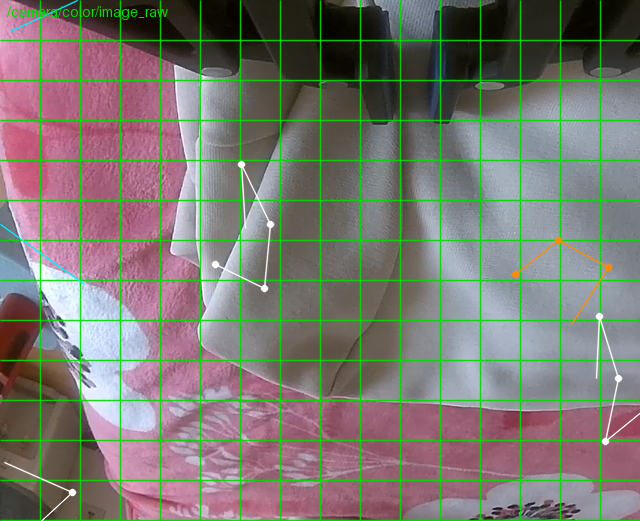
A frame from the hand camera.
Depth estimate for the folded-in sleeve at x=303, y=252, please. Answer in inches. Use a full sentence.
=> The distance between the lens and the folded-in sleeve at x=303, y=252 is 7 in.
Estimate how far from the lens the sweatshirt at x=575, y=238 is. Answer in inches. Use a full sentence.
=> The depth of the sweatshirt at x=575, y=238 is 6 in.
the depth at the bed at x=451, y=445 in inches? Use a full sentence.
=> From where the picture was taken, the bed at x=451, y=445 is about 15 in away.
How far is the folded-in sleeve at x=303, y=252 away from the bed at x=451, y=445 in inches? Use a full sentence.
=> The segment joining the folded-in sleeve at x=303, y=252 and the bed at x=451, y=445 has a length of 11 in.
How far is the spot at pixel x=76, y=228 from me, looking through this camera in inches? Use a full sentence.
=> Along the camera's viewing axis, the spot at pixel x=76, y=228 is 10 in out.
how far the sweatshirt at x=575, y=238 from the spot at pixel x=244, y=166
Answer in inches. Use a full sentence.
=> The Euclidean distance from the sweatshirt at x=575, y=238 to the spot at pixel x=244, y=166 measures 4 in.
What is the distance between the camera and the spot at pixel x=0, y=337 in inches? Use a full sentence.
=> In this image, the depth of the spot at pixel x=0, y=337 is roughly 27 in.
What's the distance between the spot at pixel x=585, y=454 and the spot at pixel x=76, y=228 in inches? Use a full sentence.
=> In the real scene, the spot at pixel x=585, y=454 and the spot at pixel x=76, y=228 are separated by 16 in, point to point.
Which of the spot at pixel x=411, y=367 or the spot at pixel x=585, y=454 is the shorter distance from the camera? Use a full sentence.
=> Looking at the spot at pixel x=411, y=367 and the spot at pixel x=585, y=454, the camera sits closer to the spot at pixel x=411, y=367.
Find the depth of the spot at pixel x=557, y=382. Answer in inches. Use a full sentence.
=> The distance from the camera to the spot at pixel x=557, y=382 is 8 in.
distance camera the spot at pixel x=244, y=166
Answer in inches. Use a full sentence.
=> The photo places the spot at pixel x=244, y=166 at a depth of 6 in.
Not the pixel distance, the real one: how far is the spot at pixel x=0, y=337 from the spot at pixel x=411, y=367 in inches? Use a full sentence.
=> The spot at pixel x=0, y=337 and the spot at pixel x=411, y=367 sit about 27 in from each other.
